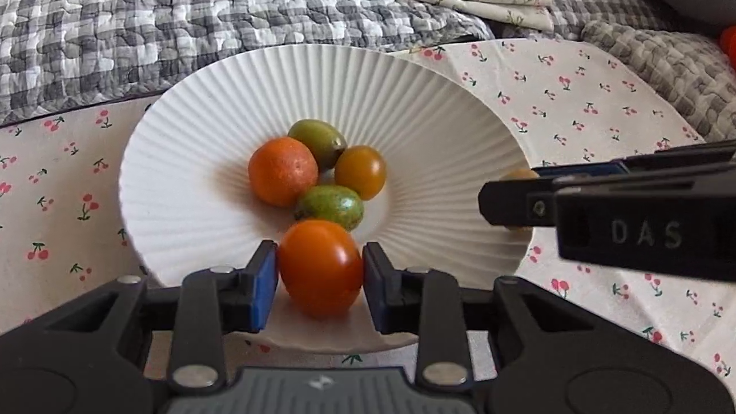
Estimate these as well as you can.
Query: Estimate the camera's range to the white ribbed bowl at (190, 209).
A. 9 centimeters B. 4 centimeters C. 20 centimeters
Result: C.
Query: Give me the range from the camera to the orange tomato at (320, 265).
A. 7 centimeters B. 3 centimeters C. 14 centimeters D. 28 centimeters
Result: C.
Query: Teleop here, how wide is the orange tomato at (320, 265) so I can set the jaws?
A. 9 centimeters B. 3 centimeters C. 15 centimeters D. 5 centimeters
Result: B.
